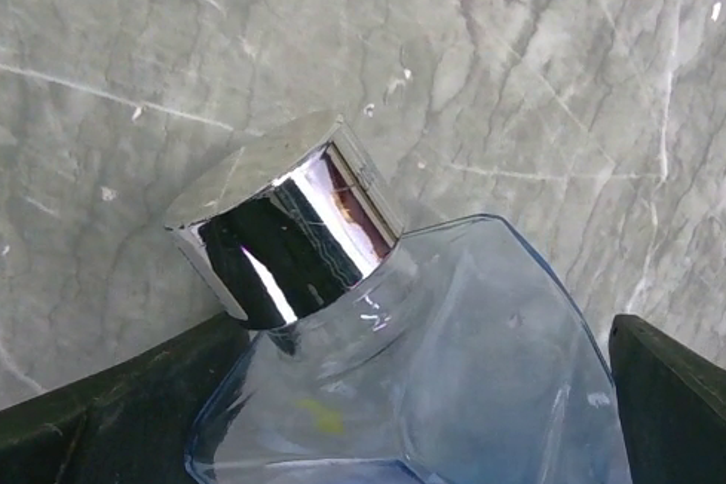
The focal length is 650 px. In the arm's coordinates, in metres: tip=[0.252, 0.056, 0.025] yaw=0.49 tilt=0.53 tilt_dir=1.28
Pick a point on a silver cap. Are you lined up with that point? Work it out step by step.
Silver cap: pixel (282, 223)
Where the gripper would land: (395, 285)
Gap right in the picture ≈ -0.031 m
Gap up in the picture ≈ 0.042 m
Picture right, in the arm's axes = (cos(yaw), sin(yaw)) = (cos(0.49), sin(0.49)) = (0.882, 0.471)
Picture up, in the arm's axes = (-sin(yaw), cos(yaw)) = (-0.471, 0.882)
Move = gap right × picture right + gap up × picture up = -0.031 × (0.882, 0.471) + 0.042 × (-0.471, 0.882) = (-0.047, 0.022) m
New position = tip + move = (0.252, 0.056) + (-0.047, 0.022) = (0.205, 0.078) m
Distance to move = √((-0.047)² + 0.022²) = 0.052 m
Lined up (within 0.02 m)? 0.052 ≥ 0.02, so no
